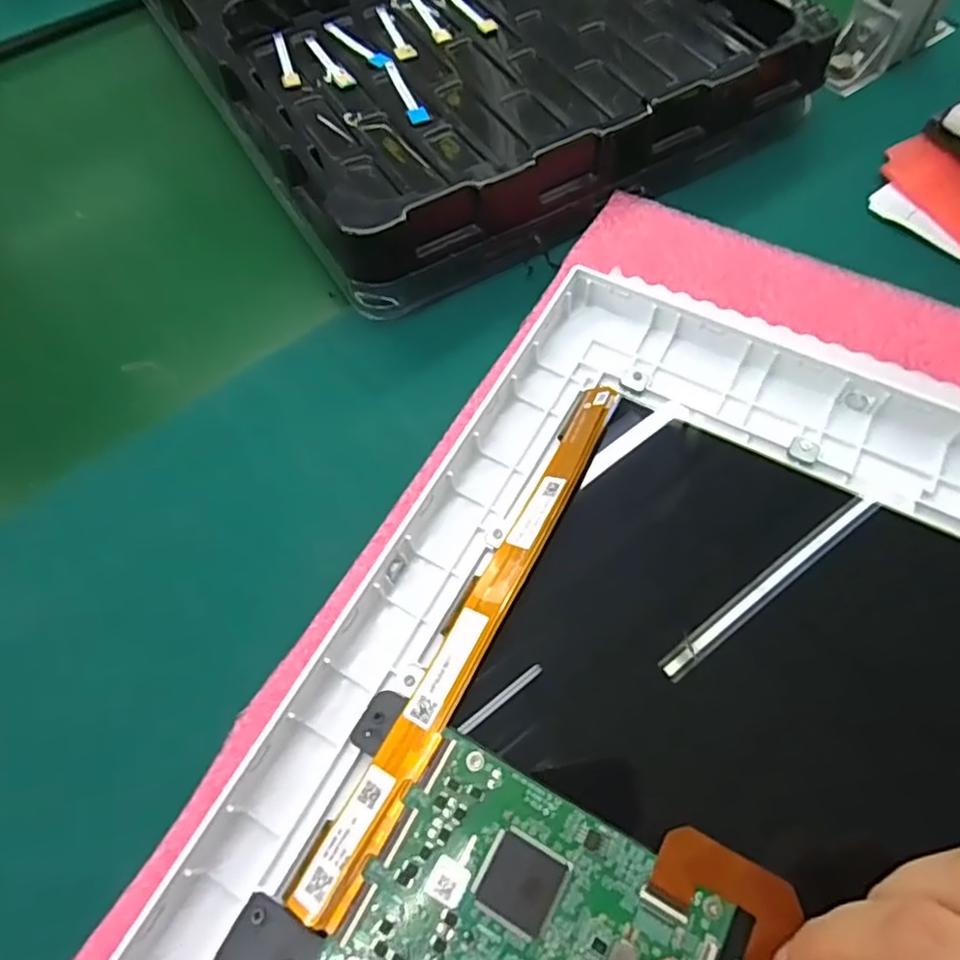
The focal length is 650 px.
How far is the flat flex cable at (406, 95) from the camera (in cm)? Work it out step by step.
Opposite edges: (386, 62), (423, 124)
Real span ≈ 4.3 cm
Span in pixels = √((423 − 386)² + (124 − 62)²) = 72 px
Depth = focal length × real span ÷ span in pixels = 650 × 4.3 ÷ 72 = 38.8 cm
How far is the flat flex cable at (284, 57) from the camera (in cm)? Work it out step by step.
Opposite edges: (277, 32), (293, 88)
Real span ≈ 3.6 cm
Span in pixels = √((293 − 277)² + (88 − 32)²) = 58 px
Depth = focal length × real span ÷ span in pixels = 650 × 3.6 ÷ 58 = 40.3 cm
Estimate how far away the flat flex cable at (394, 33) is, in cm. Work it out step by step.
Opposite edges: (375, 8), (410, 59)
Real span ≈ 3.9 cm
Span in pixels = √((410 − 375)² + (59 − 8)²) = 62 px
Depth = focal length × real span ÷ span in pixels = 650 × 3.9 ÷ 62 = 40.9 cm
